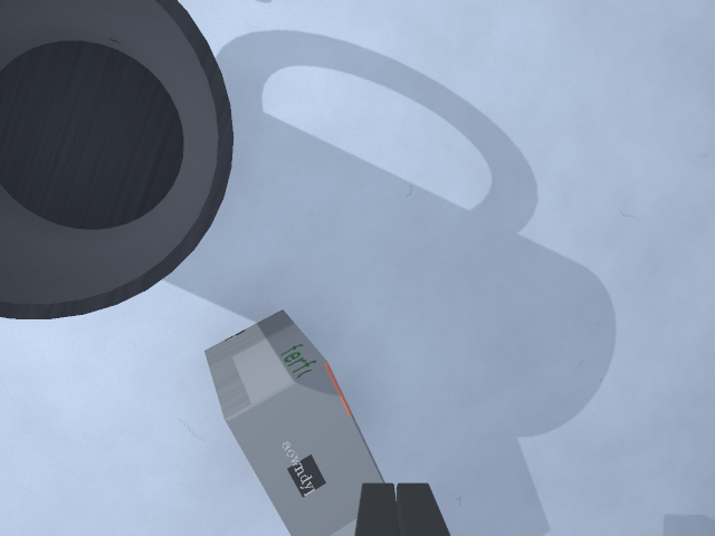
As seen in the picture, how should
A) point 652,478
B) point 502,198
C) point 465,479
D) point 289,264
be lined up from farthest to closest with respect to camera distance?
point 652,478 > point 465,479 > point 502,198 > point 289,264

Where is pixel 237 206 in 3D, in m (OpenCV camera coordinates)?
(-0.047, -0.024, 0.223)

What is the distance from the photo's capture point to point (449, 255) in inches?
10.27

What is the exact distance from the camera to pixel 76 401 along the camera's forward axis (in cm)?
21.7

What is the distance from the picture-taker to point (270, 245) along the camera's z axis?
0.23 m

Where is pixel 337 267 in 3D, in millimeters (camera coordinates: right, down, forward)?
(-8, 0, 243)

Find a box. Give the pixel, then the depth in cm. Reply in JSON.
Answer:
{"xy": [293, 426], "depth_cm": 17.9}

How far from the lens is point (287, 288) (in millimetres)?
237

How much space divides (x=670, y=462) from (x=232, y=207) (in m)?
0.30

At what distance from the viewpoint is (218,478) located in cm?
24.3

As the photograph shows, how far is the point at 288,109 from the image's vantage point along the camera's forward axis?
22.3cm

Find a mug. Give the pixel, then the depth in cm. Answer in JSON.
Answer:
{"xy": [104, 151], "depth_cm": 20.0}

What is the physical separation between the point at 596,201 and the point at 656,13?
0.306ft

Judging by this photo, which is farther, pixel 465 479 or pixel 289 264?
pixel 465 479

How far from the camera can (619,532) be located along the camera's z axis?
1.108ft

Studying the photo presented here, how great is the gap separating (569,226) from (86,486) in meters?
0.24

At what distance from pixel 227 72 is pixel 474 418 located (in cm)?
19.6

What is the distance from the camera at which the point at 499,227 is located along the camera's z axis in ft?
0.88

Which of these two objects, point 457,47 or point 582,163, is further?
point 582,163
